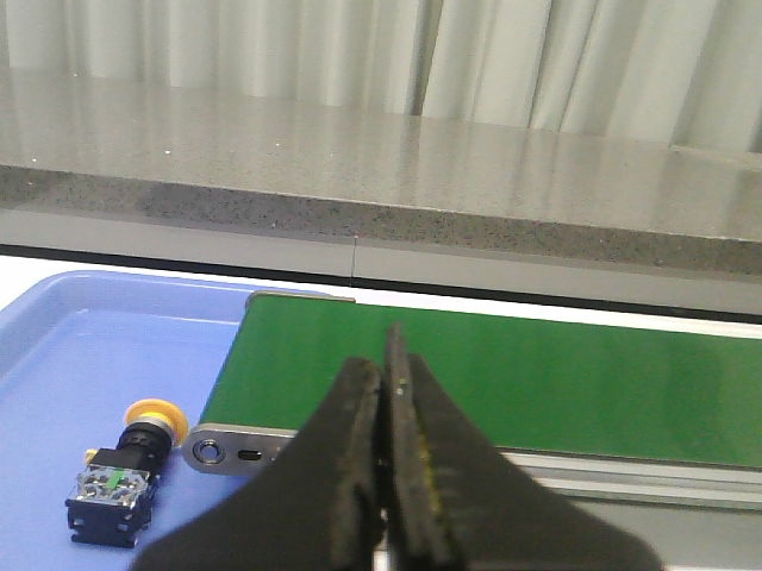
For the jaws to reach the button, they need to travel 133 mm to the left, 139 mm down and 159 mm forward.
Relative to the jaws, the side-to-side position of the green conveyor belt is 77 mm to the right.
Measured against the claw, the blue tray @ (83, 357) lies left.
Along the tool axis, the green conveyor belt sits beyond the tool tip by 217 mm.
The range from the camera to the blue tray is 446 mm.
